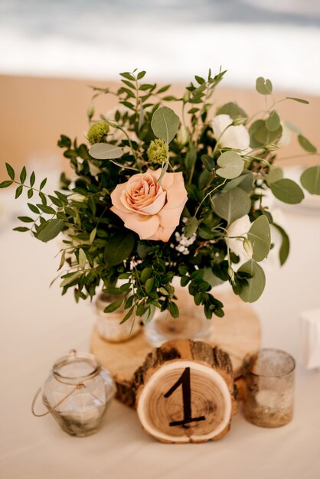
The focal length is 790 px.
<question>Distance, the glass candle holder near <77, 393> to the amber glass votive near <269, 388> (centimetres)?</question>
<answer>18.2 centimetres</answer>
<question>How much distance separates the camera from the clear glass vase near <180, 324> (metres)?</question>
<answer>0.865 metres</answer>
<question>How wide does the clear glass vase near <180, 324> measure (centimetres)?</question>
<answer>6.9 centimetres</answer>
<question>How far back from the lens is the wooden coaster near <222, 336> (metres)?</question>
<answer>0.865 metres</answer>
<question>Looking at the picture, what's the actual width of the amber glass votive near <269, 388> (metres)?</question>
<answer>0.047 metres</answer>
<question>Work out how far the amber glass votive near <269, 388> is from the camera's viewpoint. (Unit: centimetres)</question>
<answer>75.2 centimetres</answer>
